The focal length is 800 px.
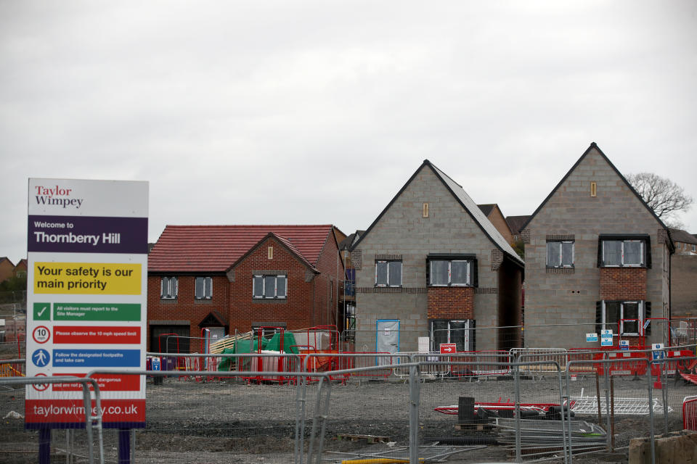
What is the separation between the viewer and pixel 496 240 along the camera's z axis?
40875 millimetres

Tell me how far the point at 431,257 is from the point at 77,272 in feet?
106

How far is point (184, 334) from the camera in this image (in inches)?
1820

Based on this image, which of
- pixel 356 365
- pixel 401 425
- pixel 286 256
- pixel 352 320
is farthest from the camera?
pixel 352 320

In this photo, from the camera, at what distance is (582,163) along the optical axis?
37.5 meters

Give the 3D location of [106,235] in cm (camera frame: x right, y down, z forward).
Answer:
(-241, 4, 791)

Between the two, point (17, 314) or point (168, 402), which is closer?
point (168, 402)

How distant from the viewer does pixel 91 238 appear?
7.86 m

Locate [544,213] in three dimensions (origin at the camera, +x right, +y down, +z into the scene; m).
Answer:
(9.37, -0.89, 38.09)

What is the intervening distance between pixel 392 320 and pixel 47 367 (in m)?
32.4

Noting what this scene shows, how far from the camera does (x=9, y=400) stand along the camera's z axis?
924cm

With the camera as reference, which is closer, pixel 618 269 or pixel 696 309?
pixel 618 269

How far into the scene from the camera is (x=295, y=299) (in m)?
44.6

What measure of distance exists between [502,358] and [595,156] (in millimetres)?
11954

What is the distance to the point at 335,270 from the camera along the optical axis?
51.8 meters

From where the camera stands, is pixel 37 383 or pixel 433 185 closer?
pixel 37 383

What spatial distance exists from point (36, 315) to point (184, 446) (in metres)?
2.39

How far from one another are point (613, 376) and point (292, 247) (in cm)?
3353

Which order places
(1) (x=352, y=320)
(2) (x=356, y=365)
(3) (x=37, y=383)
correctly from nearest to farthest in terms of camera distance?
(3) (x=37, y=383)
(2) (x=356, y=365)
(1) (x=352, y=320)

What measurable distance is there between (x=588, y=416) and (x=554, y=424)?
2401 millimetres

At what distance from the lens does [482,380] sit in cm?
1298

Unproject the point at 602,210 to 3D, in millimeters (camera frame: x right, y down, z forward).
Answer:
(11982, -1008, 37469)

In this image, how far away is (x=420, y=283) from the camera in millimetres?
39594
